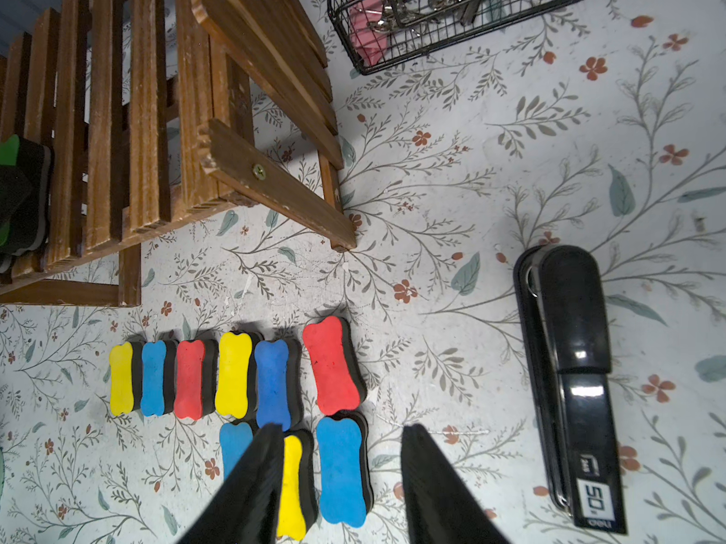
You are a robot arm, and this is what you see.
What lateral offset do the fingertips have to make up to be aligned with the yellow eraser @ 235,390 (m)?
0.104 meters left.

Want to know: the black stapler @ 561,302 or the blue eraser @ 277,356, nearer the gripper tips?
The black stapler.

The yellow eraser @ 235,390: how far in front of the fingers, along the direction the hand points (m)?
0.147 meters.

